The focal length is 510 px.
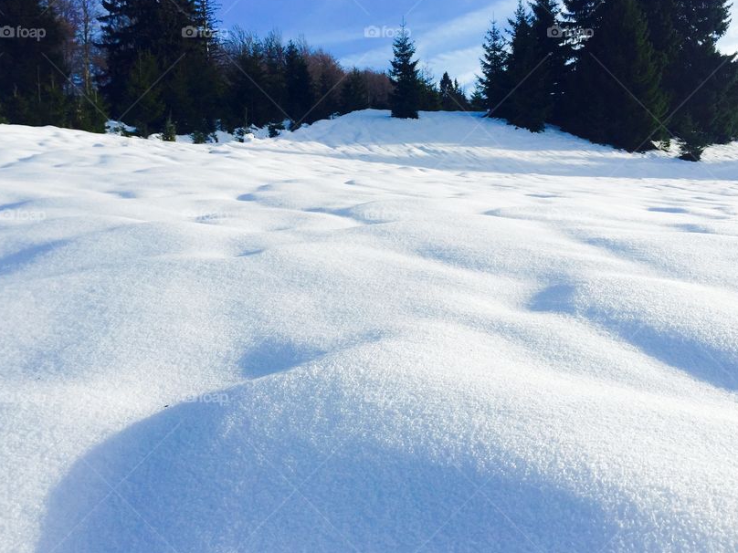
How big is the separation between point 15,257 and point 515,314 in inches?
84.0

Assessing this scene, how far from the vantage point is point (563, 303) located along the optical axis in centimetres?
177

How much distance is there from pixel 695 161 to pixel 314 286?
16729 millimetres

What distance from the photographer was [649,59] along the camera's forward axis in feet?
50.0

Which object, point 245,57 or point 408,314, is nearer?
point 408,314

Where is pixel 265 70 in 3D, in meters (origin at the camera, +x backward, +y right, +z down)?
(-17.93, -3.68, -7.32)

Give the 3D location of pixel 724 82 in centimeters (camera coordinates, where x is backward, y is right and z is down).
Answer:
(-1785, 1262, -688)

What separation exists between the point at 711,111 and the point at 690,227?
18.8 metres

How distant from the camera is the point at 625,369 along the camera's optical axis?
1.36 metres

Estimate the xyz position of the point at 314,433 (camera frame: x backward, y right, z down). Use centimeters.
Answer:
(-102, -11, 32)

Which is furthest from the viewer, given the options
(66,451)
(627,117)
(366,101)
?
(366,101)

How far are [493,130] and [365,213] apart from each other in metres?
13.5

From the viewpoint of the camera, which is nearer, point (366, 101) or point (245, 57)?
point (245, 57)

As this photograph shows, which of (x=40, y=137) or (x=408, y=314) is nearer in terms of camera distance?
(x=408, y=314)

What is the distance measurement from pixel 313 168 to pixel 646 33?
14581mm

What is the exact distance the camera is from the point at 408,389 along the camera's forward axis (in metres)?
1.13

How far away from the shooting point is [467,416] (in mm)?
1024

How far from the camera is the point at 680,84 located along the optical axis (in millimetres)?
18308

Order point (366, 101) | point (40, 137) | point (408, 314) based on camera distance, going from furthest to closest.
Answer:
point (366, 101), point (40, 137), point (408, 314)

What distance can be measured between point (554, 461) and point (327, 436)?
1.40 ft

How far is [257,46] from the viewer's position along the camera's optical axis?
18077 millimetres

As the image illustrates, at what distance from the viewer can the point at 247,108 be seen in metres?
17.2

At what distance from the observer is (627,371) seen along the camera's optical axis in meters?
1.35
